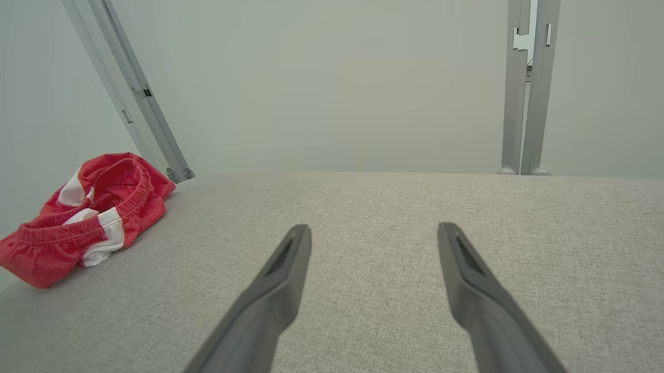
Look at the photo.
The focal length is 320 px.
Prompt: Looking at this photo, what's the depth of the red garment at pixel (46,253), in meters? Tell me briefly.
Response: The red garment at pixel (46,253) lies at roughly 0.328 meters from the camera.

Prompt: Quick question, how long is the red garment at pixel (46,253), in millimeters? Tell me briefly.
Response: The longest visible dimension of the red garment at pixel (46,253) is 203 millimeters.

